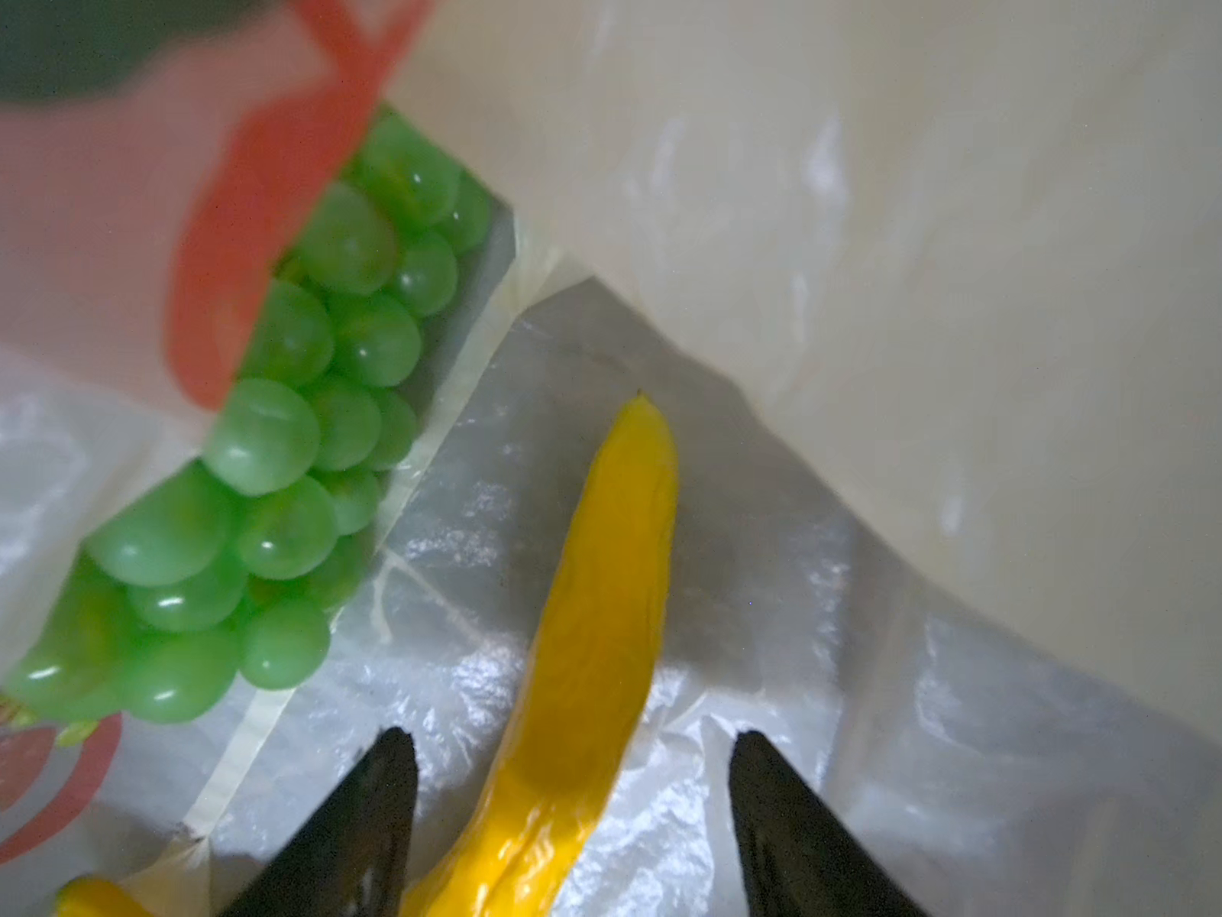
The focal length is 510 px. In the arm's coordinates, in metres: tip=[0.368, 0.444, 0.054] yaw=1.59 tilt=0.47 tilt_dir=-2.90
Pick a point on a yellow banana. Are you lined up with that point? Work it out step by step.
Yellow banana: pixel (599, 638)
Going straight down, the gripper lands at: (574, 729)
Offset right in the image ≈ 0.004 m
Offset up in the image ≈ 0.016 m
Image right, in the arm's axes = (cos(yaw), sin(yaw)) = (cos(1.59), sin(1.59)) = (-0.019, 1.000)
Image up, in the arm's axes = (-sin(yaw), cos(yaw)) = (-1.000, -0.019)
Move = offset right · image right + offset up · image up = 0.004 · (-0.019, 1.000) + 0.016 · (-1.000, -0.019) = (-0.016, 0.004) m
Target = tip + move = (0.368, 0.444) + (-0.016, 0.004) = (0.352, 0.448) m
Distance to move = √((-0.016)² + 0.004²) = 0.016 m
Lined up (within 0.02 m)? 0.016 < 0.02, so yes
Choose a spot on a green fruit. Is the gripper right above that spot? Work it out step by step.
Green fruit: pixel (263, 444)
Going straight down, the gripper lands at: (574, 729)
Offset right in the image ≈ -0.049 m
Offset up in the image ≈ 0.053 m
Image right, in the arm's axes = (cos(yaw), sin(yaw)) = (cos(1.59), sin(1.59)) = (-0.019, 1.000)
Image up, in the arm's axes = (-sin(yaw), cos(yaw)) = (-1.000, -0.019)
Move = offset right · image right + offset up · image up = -0.049 · (-0.019, 1.000) + 0.053 · (-1.000, -0.019) = (-0.052, -0.050) m
Target = tip + move = (0.368, 0.444) + (-0.052, -0.050) = (0.316, 0.394) m
Distance to move = √((-0.052)² + (-0.050)²) = 0.072 m
Lined up (within 0.02 m)? 0.072 ≥ 0.02, so no
